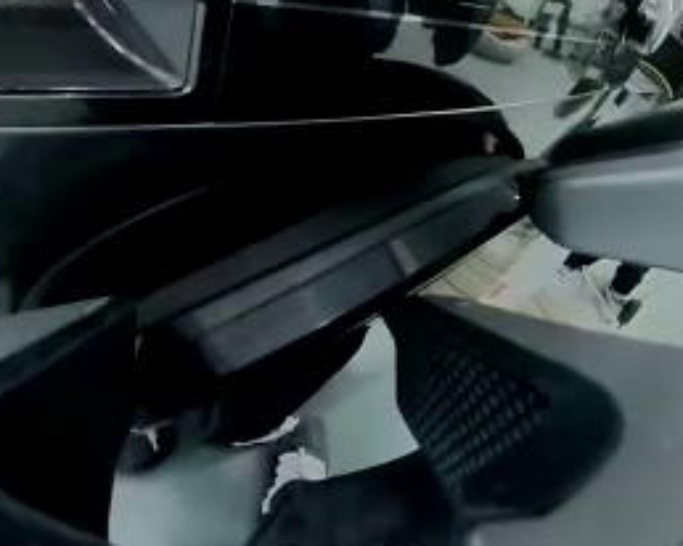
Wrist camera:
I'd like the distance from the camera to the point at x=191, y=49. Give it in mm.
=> Approx. 85 mm.
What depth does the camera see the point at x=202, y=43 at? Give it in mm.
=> Approx. 85 mm.
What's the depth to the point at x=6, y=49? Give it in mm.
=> Approx. 62 mm.
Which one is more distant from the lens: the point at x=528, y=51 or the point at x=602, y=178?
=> The point at x=528, y=51.
